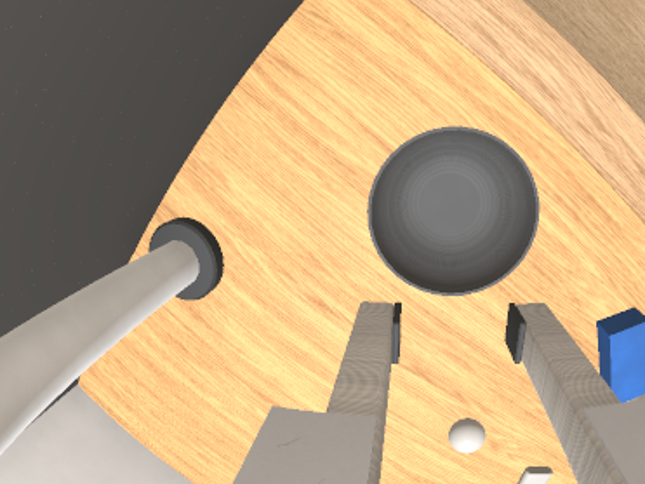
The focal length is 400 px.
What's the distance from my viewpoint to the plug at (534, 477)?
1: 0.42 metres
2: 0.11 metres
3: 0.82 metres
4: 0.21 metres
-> 1
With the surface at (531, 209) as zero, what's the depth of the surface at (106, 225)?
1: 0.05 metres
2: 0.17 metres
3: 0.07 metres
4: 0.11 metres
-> 1
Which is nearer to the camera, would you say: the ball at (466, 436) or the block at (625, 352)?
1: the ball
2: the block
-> 2
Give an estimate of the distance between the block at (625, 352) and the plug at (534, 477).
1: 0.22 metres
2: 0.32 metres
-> 1
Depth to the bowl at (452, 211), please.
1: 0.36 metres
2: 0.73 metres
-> 1
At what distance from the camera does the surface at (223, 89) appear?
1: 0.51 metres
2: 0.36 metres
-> 2
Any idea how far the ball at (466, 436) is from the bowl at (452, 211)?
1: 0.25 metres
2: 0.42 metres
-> 1
